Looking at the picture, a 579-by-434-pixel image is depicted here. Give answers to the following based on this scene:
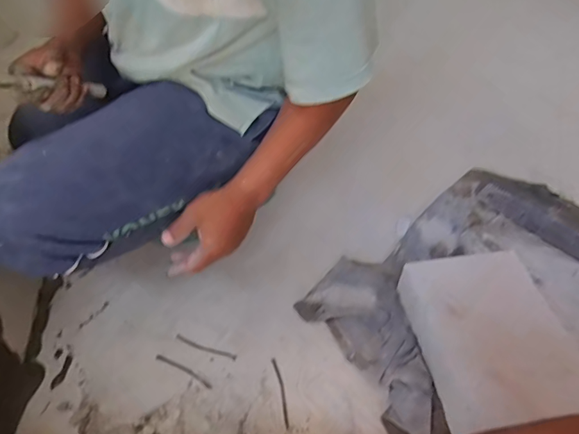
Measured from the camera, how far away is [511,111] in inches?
41.35

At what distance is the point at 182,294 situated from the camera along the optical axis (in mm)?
733

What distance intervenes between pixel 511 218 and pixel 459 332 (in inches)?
14.27

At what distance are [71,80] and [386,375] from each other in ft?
2.009

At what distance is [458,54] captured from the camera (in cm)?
135.4

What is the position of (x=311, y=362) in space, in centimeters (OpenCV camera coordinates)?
(3.5, 22.3, 65.5)

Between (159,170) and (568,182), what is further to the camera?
(568,182)

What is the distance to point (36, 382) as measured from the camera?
0.631 metres

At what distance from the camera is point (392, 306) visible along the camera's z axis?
0.721 metres

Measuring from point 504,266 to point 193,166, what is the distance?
0.517m

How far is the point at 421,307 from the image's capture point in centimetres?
65.5

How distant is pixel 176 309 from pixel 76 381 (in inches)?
6.73

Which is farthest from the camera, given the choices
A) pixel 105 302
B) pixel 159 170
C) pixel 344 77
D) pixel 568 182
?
pixel 568 182

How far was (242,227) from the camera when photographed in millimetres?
578

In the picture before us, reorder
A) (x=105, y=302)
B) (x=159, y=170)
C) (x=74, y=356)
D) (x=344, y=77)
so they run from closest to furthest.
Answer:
1. (x=344, y=77)
2. (x=159, y=170)
3. (x=74, y=356)
4. (x=105, y=302)

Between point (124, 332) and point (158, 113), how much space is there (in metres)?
0.355

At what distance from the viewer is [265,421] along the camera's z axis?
0.601 m

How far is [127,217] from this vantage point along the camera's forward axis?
55.6 cm

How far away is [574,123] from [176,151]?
103.9 centimetres

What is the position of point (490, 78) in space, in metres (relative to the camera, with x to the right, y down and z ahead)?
(0.610, -0.421, 1.282)

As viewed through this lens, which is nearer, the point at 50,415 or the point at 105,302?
the point at 50,415

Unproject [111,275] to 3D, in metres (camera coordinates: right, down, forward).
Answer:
(-0.312, 0.102, 0.757)

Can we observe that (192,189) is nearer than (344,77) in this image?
No
